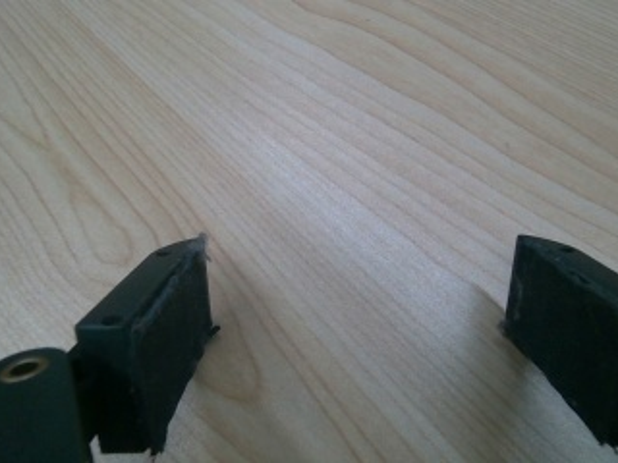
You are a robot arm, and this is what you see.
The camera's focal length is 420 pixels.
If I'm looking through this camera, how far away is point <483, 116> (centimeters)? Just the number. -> 13.7
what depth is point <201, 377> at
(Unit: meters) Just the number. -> 0.098
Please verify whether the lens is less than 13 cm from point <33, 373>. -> yes
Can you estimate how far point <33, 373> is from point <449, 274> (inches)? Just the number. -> 3.6
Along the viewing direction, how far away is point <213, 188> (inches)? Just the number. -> 4.9
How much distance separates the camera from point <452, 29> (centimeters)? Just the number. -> 16.0
